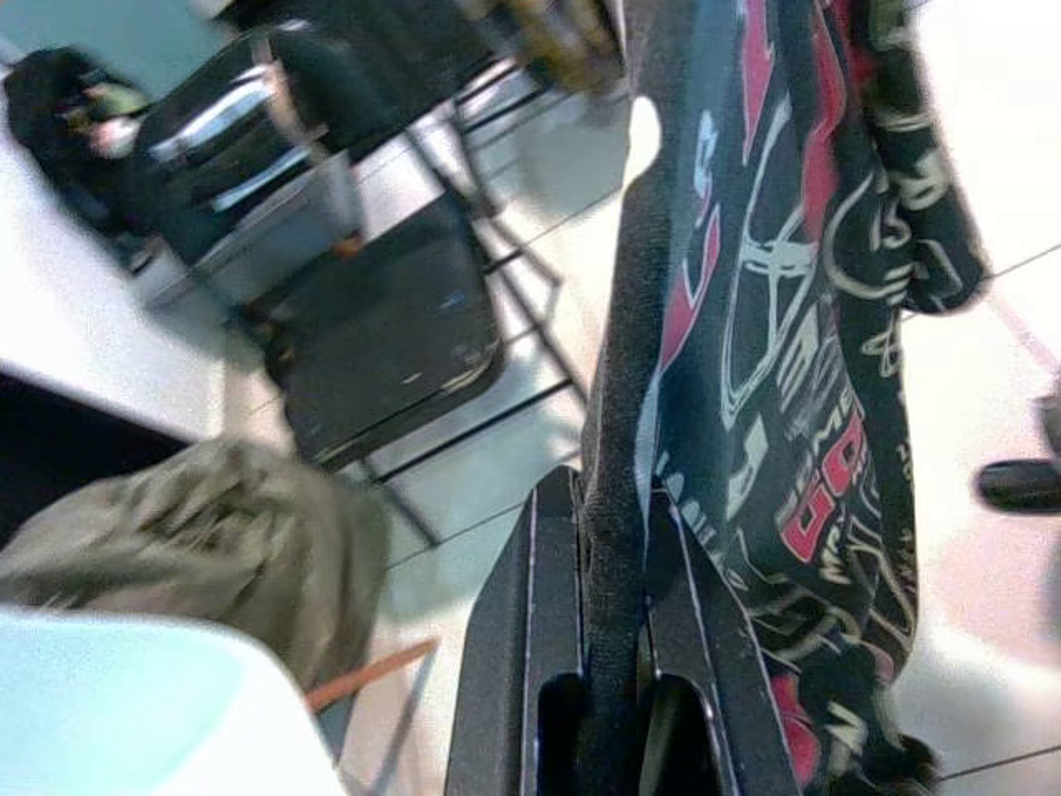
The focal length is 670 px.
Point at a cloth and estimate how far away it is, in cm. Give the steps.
Position in the image: (229, 534)
Edge pixels: (58, 502), (377, 594)
Span in the image = √((377 - 58)² + (594 - 502)²) = 332 px
Actual span ≈ 49.9 cm
Distance from the camera = focal length · actual span / span in the image = 670 · 49.9 / 332 = 100.7 cm
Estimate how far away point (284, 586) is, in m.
1.02
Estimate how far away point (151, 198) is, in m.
0.89
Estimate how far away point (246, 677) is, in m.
0.76
